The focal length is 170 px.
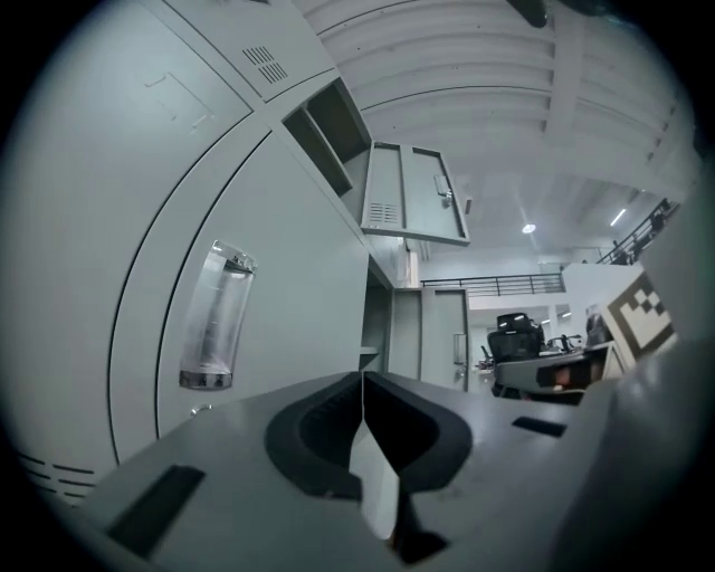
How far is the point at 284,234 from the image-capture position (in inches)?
6.54

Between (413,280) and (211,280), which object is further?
(413,280)

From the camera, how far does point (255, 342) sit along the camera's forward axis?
129 mm

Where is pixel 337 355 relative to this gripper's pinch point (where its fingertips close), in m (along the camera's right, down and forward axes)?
(-0.042, 0.052, 0.136)

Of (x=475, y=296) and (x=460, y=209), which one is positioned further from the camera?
(x=475, y=296)

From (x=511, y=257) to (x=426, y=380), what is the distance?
257.97 inches

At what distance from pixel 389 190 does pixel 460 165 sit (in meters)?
1.359

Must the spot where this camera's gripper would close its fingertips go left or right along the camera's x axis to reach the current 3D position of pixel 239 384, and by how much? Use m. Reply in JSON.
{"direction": "left", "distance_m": 0.106}

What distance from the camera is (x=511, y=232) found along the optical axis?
4.109 metres

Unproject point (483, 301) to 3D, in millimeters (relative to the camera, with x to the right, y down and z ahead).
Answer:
(4116, 475, 4909)

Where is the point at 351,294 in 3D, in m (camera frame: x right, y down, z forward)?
(-0.015, 0.013, 0.297)

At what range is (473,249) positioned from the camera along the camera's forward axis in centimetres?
532.8

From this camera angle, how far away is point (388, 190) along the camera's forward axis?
0.415 meters

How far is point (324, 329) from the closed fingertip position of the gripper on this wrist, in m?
0.126

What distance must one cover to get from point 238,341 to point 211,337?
0.88 inches

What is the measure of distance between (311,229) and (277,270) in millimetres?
78

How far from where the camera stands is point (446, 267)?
18.822 feet

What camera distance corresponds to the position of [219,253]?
10.5 cm

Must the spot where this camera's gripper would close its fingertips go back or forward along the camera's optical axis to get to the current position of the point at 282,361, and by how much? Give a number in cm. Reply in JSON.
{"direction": "forward", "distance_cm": 4.3}

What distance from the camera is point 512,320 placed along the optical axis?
4.035 ft

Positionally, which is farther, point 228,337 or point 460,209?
point 460,209

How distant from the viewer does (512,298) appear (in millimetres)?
4451

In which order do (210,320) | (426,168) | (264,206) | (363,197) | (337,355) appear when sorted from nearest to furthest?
(210,320)
(264,206)
(337,355)
(363,197)
(426,168)

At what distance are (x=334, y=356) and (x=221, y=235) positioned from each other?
0.207m

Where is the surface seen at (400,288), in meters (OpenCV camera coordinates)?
(0.143, 0.007, 0.585)

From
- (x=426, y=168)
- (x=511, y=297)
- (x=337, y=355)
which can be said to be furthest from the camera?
(x=511, y=297)

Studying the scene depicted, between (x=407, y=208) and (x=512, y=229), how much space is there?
6026 mm
